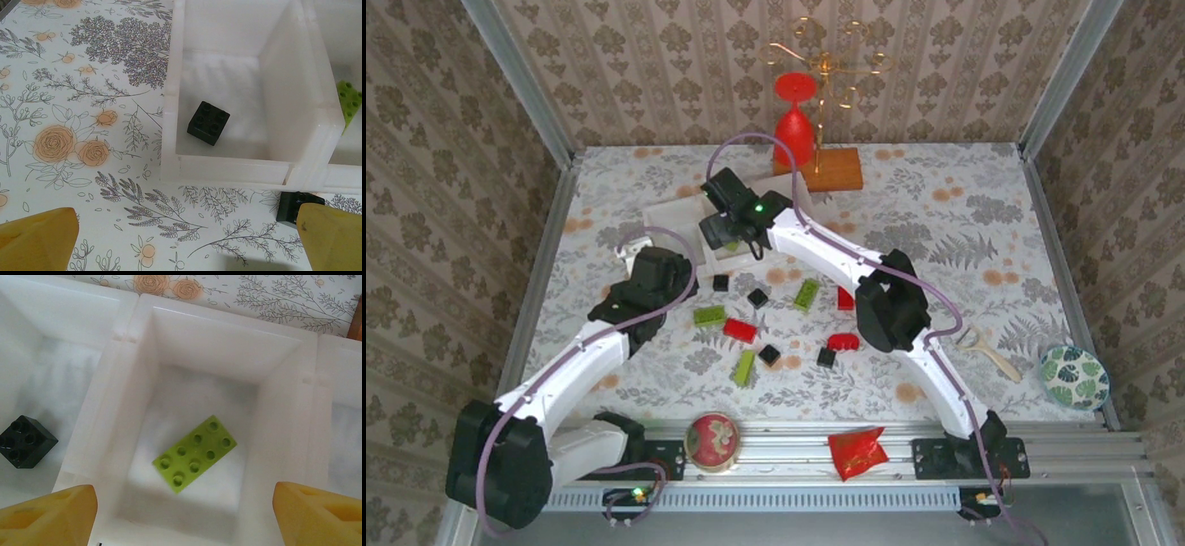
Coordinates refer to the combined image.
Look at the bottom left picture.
[INFO] move to the white tray near x=226, y=326 in tool frame: 3.0 centimetres to the right, 6.0 centimetres up and 9.5 centimetres forward
[INFO] the lime green brick near x=195, y=453 left/right from fingers: 1.0 centimetres to the right
[INFO] jaw tips to the lime green brick near x=195, y=453 forward along the approach axis: 7.5 centimetres
